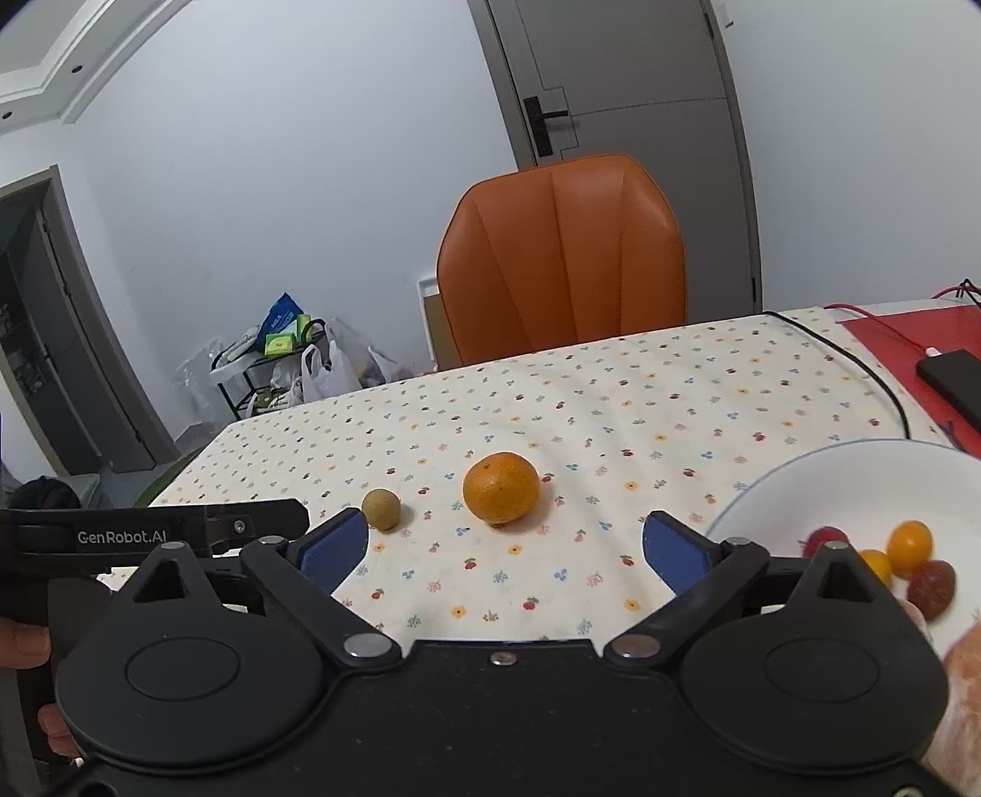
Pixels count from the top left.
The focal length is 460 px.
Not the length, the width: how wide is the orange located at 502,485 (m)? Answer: about 0.045 m
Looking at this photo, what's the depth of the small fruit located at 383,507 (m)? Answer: about 0.284 m
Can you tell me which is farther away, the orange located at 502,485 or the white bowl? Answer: the orange
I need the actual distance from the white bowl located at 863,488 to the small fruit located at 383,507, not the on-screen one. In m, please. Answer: about 0.280 m
